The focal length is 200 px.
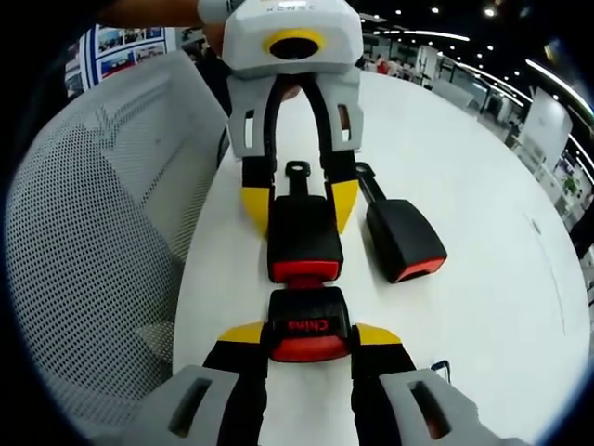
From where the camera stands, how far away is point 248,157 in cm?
13.5

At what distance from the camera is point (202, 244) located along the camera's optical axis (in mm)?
169

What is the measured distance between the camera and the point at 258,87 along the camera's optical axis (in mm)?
110

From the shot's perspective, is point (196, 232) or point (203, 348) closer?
point (203, 348)

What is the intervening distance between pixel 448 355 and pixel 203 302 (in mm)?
212

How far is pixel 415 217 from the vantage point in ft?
0.505

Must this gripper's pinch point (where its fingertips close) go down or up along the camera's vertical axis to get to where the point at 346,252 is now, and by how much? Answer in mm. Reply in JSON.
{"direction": "up", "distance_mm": 42}

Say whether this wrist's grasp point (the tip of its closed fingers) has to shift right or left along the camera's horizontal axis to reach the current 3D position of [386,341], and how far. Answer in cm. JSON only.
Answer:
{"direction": "right", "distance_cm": 3.8}

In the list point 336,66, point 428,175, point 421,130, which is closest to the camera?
point 336,66

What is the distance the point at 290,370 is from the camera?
11.1 centimetres

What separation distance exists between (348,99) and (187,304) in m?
0.205

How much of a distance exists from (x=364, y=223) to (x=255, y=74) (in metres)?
0.161

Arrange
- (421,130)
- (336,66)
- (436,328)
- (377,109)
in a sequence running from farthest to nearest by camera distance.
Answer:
1. (377,109)
2. (421,130)
3. (436,328)
4. (336,66)

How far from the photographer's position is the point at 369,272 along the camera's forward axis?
157 mm

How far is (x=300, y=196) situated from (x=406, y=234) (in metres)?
0.096

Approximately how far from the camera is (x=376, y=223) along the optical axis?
0.163m

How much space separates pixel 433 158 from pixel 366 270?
0.278m

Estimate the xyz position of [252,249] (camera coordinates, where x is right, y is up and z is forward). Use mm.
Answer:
(-44, -17, 168)

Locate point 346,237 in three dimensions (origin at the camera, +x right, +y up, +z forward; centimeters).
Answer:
(4.0, -0.7, 17.7)

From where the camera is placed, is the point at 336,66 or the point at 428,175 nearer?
the point at 336,66

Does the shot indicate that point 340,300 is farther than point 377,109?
No

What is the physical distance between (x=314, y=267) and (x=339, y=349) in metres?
0.058

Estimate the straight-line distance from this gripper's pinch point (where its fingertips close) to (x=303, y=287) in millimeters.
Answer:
23

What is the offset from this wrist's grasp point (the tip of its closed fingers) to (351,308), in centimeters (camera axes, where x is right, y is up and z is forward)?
(3.3, 0.2, 1.3)

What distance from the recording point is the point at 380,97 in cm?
52.3

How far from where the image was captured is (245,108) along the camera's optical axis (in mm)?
118

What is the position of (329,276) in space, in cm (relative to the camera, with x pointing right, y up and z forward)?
(2.0, -3.4, 14.1)
